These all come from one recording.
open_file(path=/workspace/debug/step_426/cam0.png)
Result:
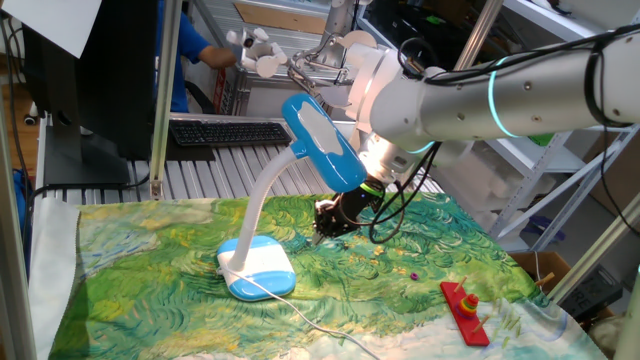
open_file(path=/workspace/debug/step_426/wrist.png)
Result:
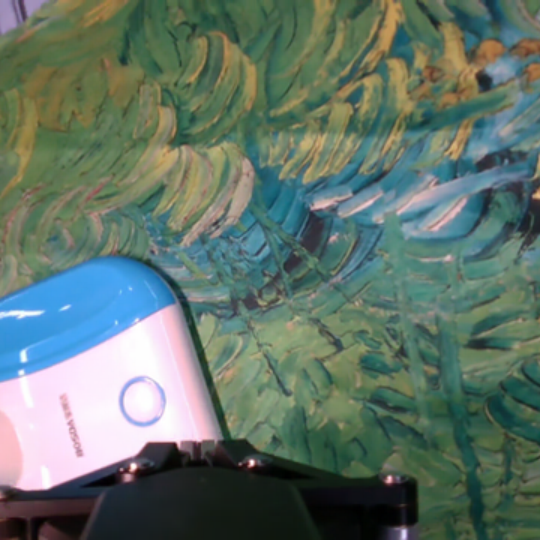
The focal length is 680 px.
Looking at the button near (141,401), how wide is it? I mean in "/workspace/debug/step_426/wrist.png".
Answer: 1.0 inches
